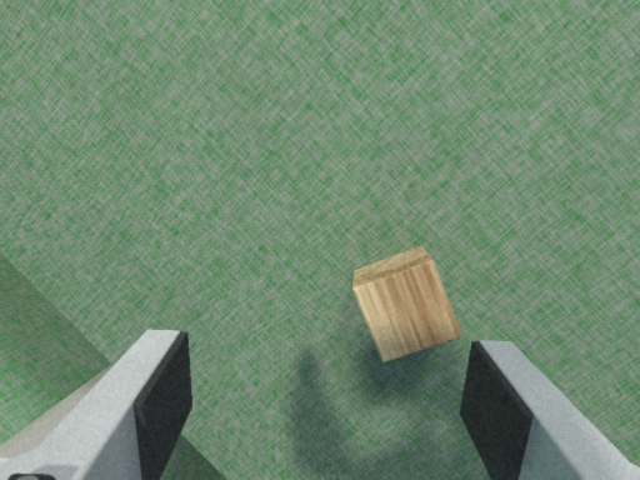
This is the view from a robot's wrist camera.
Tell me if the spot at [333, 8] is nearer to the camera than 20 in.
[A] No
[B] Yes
[B] Yes
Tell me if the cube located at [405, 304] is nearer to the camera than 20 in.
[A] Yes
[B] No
[A] Yes
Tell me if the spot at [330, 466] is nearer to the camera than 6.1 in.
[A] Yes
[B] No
[B] No
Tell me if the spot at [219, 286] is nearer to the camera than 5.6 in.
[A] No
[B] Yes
[A] No
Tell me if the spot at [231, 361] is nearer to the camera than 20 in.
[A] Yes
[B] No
[A] Yes
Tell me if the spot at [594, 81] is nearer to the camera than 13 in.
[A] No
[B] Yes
[B] Yes
